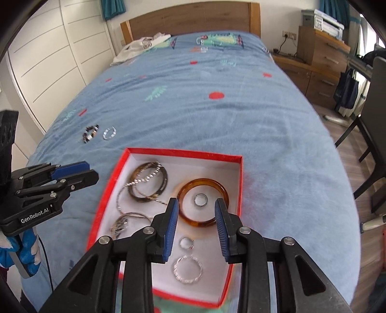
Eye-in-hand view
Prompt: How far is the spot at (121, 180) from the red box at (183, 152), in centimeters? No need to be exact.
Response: 12 centimeters

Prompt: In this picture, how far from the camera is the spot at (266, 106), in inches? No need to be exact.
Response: Approximately 13 inches.

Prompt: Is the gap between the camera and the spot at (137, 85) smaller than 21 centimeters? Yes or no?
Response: no

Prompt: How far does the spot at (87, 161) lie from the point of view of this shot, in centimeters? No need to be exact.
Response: 30 centimeters or so.

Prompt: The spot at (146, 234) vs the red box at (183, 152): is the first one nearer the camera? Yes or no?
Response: yes

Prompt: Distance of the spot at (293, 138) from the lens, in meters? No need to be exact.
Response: The camera is 0.25 meters from the spot at (293, 138).

